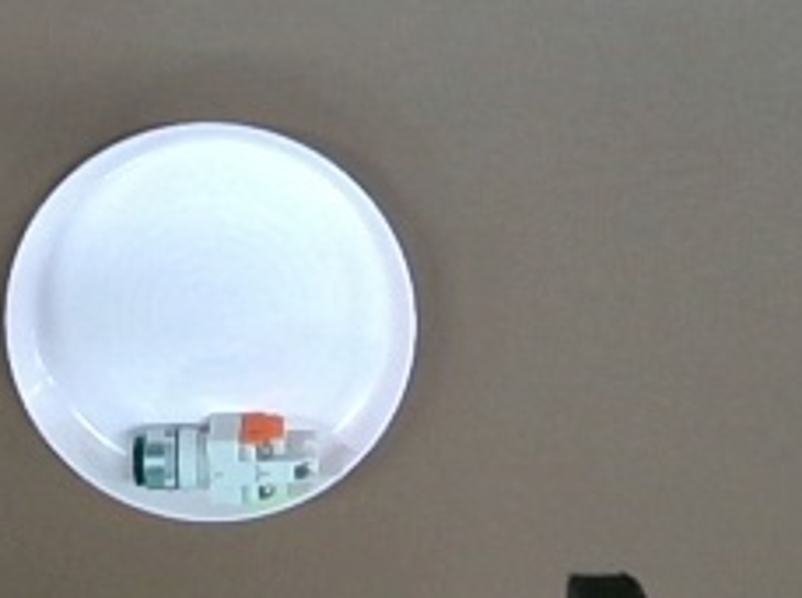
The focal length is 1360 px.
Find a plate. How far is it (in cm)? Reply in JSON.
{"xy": [204, 274], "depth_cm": 61.6}
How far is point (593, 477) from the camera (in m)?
0.628
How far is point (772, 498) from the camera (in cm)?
62.6
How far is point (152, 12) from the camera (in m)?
0.611
